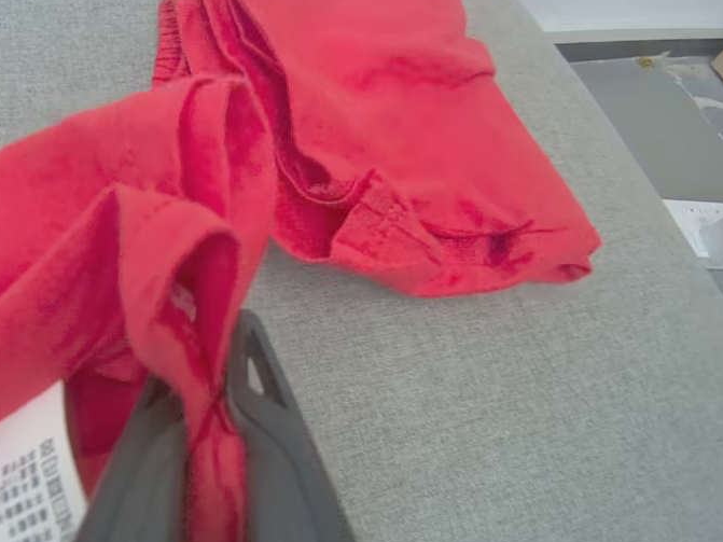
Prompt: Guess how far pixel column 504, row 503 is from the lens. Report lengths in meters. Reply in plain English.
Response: The camera sees pixel column 504, row 503 at a depth of 0.196 m.

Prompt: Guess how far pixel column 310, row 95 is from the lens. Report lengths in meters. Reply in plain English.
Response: The camera sees pixel column 310, row 95 at a depth of 0.173 m.

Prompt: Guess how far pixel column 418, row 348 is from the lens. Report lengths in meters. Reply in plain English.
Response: The camera sees pixel column 418, row 348 at a depth of 0.209 m.

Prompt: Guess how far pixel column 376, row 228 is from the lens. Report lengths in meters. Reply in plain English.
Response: The camera sees pixel column 376, row 228 at a depth of 0.176 m.

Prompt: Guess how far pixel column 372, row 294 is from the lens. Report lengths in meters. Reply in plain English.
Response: The camera sees pixel column 372, row 294 at a depth of 0.210 m.

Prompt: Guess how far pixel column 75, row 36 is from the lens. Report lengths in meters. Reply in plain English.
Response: The camera sees pixel column 75, row 36 at a depth of 0.219 m.

